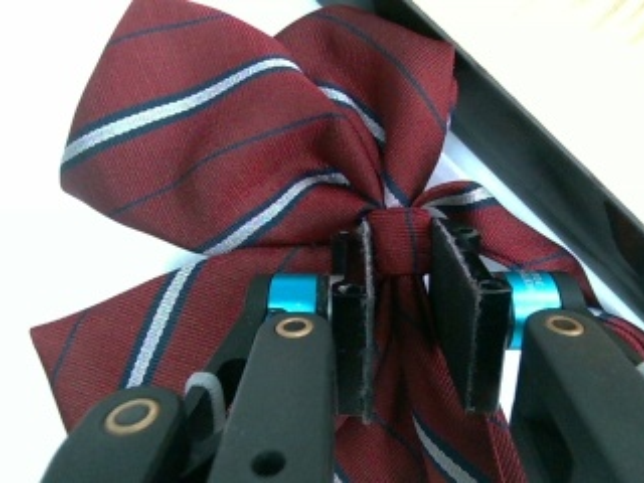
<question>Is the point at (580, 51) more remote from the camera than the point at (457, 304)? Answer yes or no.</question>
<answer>Yes.</answer>
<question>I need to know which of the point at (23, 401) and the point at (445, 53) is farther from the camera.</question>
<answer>The point at (23, 401).</answer>
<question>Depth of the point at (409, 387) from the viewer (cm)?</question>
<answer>9.3 centimetres.</answer>
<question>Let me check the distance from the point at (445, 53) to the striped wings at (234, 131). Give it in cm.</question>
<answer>4.9 centimetres.</answer>
